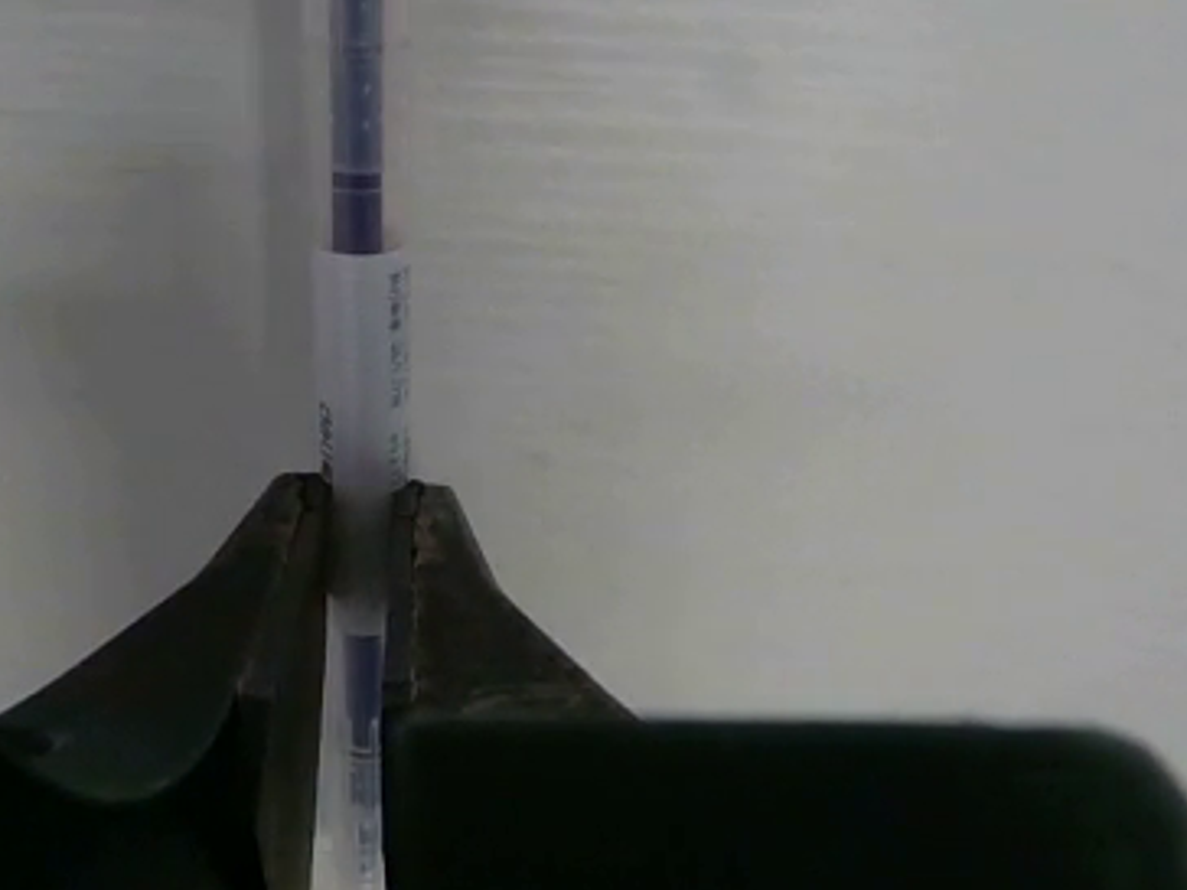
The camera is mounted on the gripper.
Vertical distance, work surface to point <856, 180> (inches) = 0.0
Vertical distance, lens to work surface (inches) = 5.4
